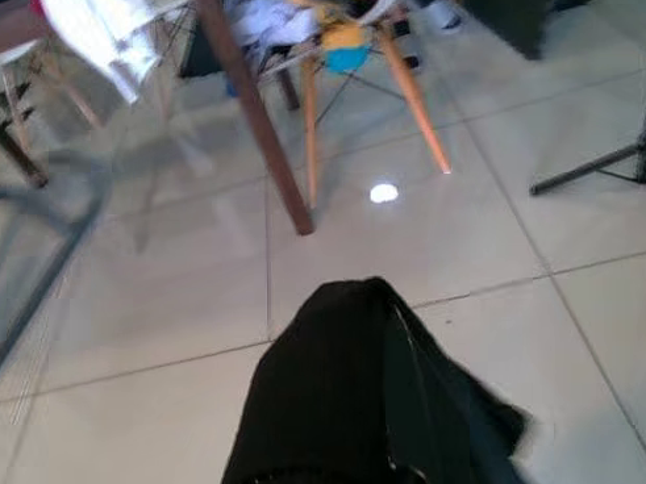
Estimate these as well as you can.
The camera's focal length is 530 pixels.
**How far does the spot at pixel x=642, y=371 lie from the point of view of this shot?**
Depth: 0.923 m.

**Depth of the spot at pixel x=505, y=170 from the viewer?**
The camera is 1.342 m from the spot at pixel x=505, y=170.

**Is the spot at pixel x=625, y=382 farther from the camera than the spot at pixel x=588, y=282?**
Nope.

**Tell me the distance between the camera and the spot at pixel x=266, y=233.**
The spot at pixel x=266, y=233 sits about 1.438 m away.

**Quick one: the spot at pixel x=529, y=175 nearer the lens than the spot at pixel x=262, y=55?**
Nope.

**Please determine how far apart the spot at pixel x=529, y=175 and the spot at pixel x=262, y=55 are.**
My estimate is 0.700 m.

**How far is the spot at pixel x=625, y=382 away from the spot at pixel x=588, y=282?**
The distance is about 0.213 m.

